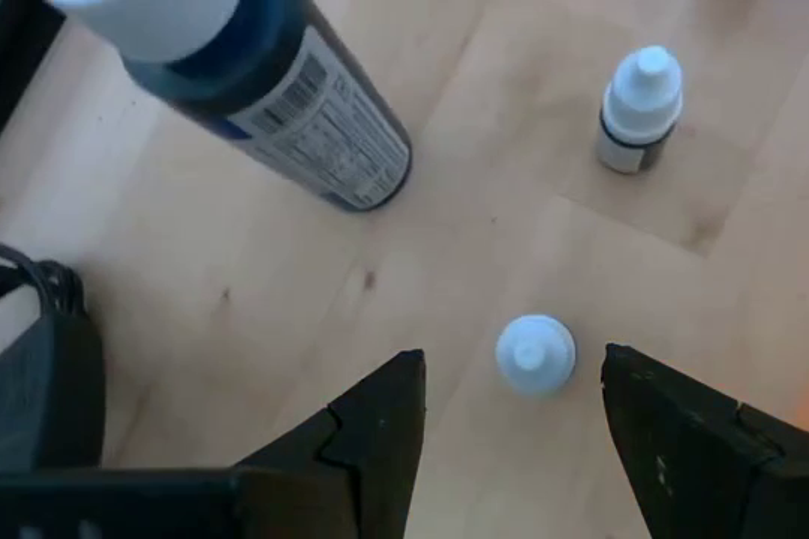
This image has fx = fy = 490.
**Is the small bottle near (x=643, y=104) to the gripper's left or to its right?**
right

**Work out whether, in its camera frame, the gripper shifts up or down to point straight at the small bottle near (x=643, y=104).**
up

**Camera-to-small bottle near (x=643, y=104) range (m)?**
0.11

